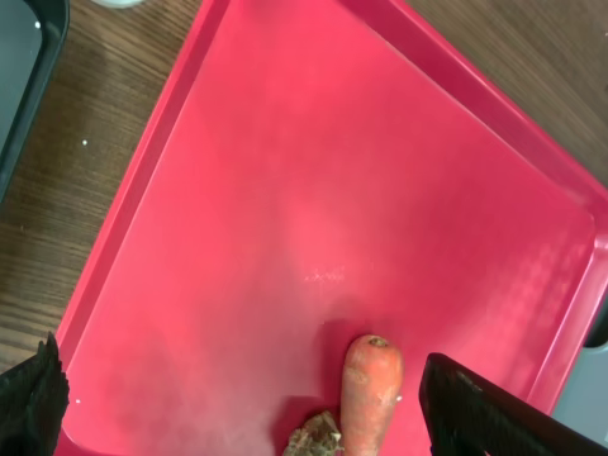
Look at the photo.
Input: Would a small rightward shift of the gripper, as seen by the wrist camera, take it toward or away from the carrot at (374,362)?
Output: toward
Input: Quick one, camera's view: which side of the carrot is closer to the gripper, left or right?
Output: left
